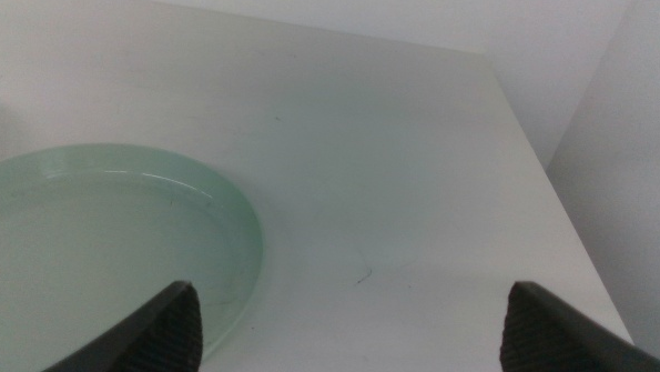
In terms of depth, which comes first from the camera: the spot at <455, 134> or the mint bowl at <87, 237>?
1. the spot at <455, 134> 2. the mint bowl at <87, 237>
2. the mint bowl at <87, 237>

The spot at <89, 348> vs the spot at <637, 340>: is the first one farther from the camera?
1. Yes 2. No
2. No

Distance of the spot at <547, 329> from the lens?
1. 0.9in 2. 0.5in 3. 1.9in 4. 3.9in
4. 3.9in

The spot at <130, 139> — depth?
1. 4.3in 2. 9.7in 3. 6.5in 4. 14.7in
4. 14.7in

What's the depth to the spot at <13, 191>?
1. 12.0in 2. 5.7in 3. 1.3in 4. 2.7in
1. 12.0in

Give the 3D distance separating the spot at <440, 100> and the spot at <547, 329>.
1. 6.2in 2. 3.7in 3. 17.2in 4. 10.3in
3. 17.2in

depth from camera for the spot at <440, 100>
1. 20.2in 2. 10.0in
1. 20.2in

